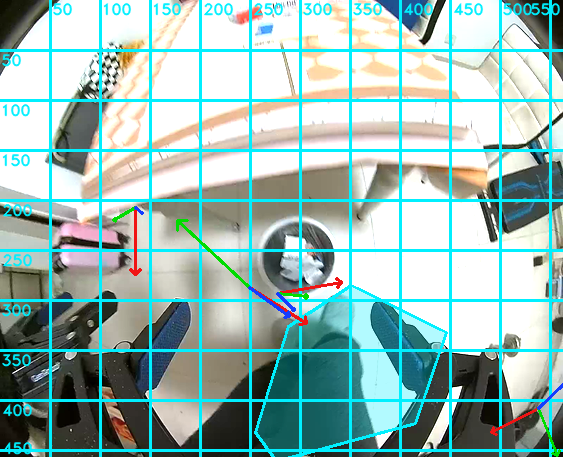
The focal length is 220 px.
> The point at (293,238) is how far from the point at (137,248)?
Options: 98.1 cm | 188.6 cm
98.1 cm
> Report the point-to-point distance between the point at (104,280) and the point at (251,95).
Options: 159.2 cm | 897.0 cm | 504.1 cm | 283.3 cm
159.2 cm
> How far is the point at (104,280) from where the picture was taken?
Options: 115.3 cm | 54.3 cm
115.3 cm
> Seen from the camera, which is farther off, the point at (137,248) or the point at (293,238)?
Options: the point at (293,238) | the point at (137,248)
the point at (137,248)
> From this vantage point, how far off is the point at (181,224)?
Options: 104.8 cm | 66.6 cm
104.8 cm
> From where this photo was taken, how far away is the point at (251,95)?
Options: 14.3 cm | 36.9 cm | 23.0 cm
23.0 cm
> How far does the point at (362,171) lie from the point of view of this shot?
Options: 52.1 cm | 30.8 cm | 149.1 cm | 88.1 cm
88.1 cm
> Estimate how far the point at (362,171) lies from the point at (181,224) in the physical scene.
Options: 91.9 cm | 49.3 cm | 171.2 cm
91.9 cm
